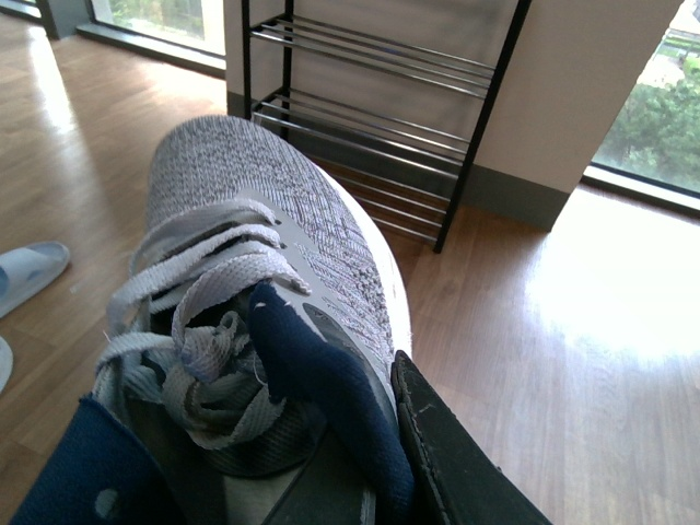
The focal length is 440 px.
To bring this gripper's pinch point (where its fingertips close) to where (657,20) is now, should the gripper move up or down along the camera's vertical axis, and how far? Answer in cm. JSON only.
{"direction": "up", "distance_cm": 47.7}

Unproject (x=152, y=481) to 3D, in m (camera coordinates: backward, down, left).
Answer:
(-0.087, 0.043, 0.040)

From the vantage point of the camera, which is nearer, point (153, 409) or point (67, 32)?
point (153, 409)

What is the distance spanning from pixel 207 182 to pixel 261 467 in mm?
101

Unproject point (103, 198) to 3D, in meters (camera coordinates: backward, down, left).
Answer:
(-1.008, -0.161, 0.576)

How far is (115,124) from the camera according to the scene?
127.0 cm

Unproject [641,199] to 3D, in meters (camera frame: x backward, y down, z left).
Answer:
(-1.364, -0.216, -0.920)

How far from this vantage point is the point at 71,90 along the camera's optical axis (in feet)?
4.595

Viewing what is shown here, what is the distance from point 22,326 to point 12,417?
17.8 centimetres

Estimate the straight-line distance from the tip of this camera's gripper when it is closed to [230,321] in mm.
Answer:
39

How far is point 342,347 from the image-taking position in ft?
0.277

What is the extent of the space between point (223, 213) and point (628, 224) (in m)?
1.398

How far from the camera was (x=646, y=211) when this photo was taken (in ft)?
4.326

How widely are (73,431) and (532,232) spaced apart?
1.205 m

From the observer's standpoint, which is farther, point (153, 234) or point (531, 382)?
point (531, 382)

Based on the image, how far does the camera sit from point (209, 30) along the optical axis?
5.472ft

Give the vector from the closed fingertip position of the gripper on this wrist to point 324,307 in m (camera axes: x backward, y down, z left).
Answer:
(-0.001, -0.013, 0.014)

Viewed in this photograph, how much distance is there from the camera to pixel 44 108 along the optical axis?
4.218ft

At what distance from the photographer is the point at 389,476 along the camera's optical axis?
6.3 centimetres

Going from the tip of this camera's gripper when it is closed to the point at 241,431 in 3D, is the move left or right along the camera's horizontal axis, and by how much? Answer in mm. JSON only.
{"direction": "left", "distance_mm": 32}

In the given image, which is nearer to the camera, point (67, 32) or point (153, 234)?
point (153, 234)

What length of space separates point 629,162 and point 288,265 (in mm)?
1537

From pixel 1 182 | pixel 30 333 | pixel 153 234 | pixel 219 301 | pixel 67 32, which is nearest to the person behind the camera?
pixel 219 301

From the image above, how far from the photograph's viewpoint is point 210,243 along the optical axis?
4.54 inches

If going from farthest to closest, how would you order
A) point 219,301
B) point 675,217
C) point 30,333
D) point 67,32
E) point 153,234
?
point 67,32 → point 675,217 → point 30,333 → point 153,234 → point 219,301

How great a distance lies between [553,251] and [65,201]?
1.175 meters

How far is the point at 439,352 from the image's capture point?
31.05 inches
